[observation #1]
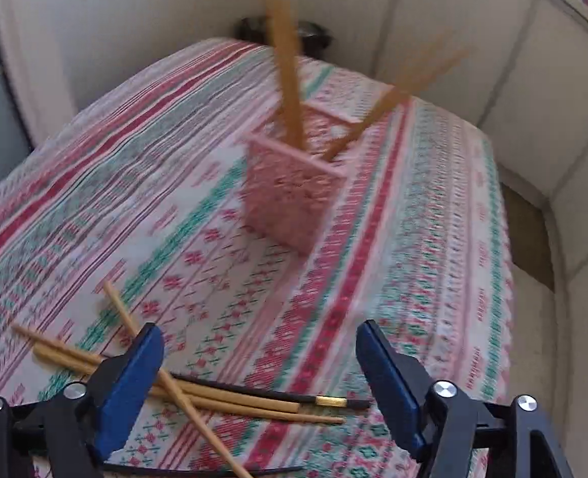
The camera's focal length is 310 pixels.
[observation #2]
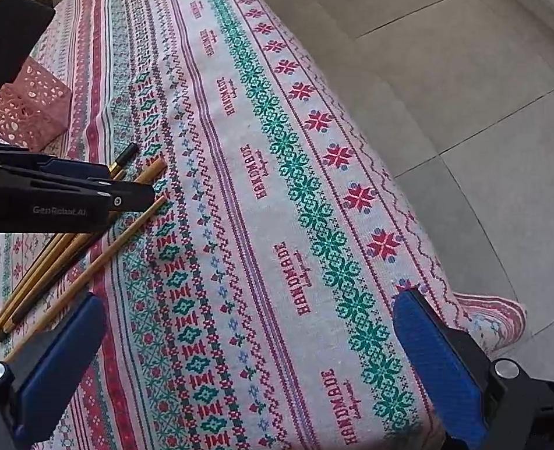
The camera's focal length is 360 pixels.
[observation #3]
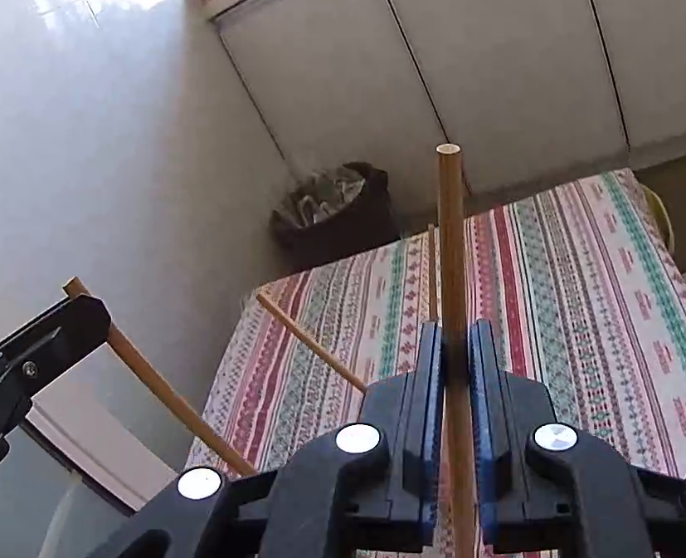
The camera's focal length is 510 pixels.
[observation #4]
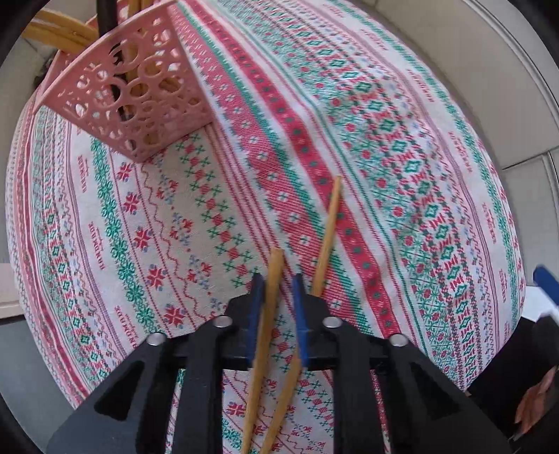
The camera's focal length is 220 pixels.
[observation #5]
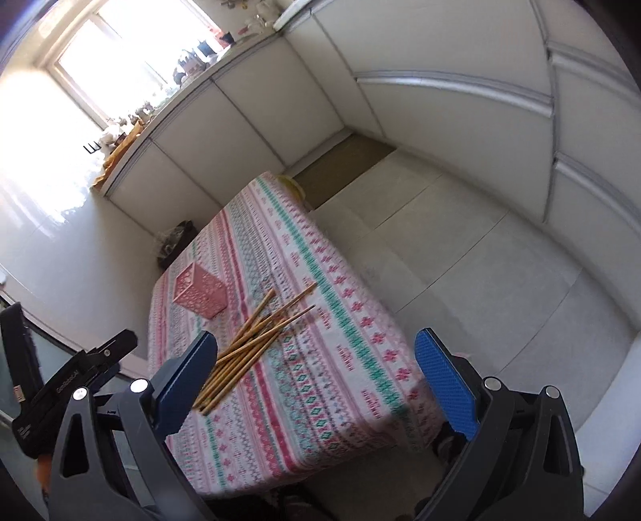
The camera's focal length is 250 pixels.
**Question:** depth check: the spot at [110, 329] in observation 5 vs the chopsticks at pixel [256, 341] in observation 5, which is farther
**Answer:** spot at [110, 329] in observation 5

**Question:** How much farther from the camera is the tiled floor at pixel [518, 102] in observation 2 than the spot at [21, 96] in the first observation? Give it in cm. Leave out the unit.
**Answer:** 23.1

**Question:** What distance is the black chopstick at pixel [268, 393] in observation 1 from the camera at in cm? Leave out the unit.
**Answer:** 19.9

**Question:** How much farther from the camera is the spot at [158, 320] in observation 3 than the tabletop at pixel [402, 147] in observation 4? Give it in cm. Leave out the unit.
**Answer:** 65.5

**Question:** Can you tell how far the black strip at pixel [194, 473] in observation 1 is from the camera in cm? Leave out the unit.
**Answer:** 15.7

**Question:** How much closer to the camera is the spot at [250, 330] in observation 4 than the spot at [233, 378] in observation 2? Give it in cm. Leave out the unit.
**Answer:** 10.4

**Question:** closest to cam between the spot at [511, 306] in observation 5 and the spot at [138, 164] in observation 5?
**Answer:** spot at [511, 306] in observation 5

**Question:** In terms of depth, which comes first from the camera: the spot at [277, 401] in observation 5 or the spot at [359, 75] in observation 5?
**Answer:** spot at [277, 401] in observation 5

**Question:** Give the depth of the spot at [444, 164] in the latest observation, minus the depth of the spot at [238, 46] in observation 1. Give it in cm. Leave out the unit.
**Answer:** 17.9

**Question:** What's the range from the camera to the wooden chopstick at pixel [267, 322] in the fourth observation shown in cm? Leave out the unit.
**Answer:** 11.9

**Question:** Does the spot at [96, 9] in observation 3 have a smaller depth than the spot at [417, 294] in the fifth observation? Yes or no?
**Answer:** No.

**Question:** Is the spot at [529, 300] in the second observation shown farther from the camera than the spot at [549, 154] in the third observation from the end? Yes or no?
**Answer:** No.

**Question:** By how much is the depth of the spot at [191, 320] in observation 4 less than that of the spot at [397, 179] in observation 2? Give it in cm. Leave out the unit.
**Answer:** 39.4

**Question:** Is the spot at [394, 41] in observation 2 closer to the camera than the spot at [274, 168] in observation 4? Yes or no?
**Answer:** No.

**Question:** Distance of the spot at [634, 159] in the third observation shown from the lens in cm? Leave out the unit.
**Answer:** 104.5

